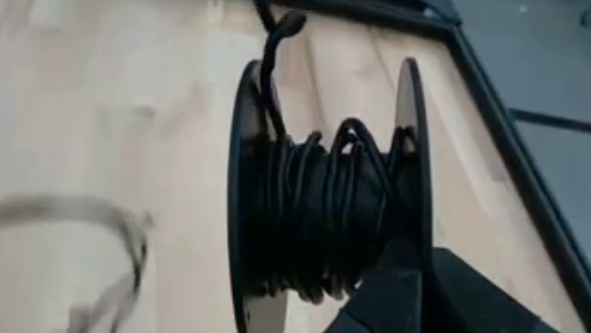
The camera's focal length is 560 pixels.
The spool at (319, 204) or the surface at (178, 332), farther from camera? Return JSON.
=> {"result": "surface at (178, 332)"}
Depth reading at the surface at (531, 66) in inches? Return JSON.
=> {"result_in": 91.0}
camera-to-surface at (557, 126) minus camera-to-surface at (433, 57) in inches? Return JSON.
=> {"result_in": 57.5}
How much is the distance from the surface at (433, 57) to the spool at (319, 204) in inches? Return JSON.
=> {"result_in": 20.2}
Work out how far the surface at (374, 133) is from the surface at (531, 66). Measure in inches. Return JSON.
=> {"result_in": 83.0}
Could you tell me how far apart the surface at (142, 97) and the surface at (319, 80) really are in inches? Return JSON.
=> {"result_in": 6.2}
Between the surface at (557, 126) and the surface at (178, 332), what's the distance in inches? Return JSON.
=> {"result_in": 81.4}
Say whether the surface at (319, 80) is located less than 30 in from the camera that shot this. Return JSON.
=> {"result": true}
